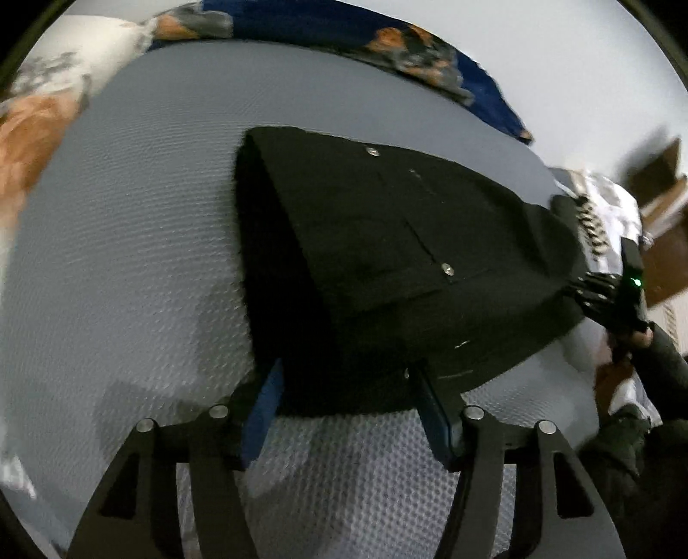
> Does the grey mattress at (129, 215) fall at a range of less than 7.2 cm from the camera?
No.
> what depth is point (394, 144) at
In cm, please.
Its depth is about 27.2 cm.
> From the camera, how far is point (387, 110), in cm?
It's roughly 30.6 cm from the lens.
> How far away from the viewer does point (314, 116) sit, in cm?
24.0 cm, roughly.
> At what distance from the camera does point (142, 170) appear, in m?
About 0.147 m from the camera.
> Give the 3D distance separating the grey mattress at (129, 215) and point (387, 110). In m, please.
0.336 m or so.
